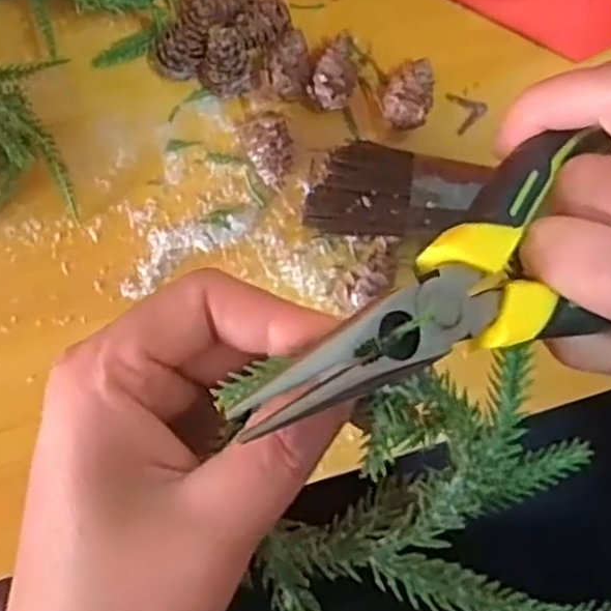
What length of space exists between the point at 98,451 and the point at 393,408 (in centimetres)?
6.8

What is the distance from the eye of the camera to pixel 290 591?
0.675 feet

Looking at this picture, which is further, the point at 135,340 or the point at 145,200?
the point at 145,200

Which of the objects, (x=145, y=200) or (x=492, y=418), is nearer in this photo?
(x=492, y=418)

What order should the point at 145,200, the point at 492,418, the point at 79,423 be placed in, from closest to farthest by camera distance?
1. the point at 79,423
2. the point at 492,418
3. the point at 145,200

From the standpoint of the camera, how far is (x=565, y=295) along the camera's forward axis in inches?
7.76

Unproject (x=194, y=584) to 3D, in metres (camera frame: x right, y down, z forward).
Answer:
(-0.025, 0.059, 0.178)

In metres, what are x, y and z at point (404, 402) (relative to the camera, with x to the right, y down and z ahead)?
(0.022, 0.021, 0.189)

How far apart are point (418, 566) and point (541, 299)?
0.241ft

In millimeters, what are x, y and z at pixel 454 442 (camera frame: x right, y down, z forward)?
(35, 31, 196)

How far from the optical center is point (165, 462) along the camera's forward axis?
0.614ft

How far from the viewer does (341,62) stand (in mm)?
348

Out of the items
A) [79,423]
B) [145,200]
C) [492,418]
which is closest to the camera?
[79,423]

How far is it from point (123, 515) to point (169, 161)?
0.212 m

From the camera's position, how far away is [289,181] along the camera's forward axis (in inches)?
14.19

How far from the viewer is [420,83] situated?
0.353 meters

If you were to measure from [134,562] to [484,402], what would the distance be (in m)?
0.093

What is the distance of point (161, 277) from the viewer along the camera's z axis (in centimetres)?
35.2

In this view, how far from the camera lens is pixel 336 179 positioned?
0.342 m

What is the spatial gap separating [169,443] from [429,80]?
236 millimetres

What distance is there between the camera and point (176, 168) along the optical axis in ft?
1.167

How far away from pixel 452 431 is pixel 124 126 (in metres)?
0.233
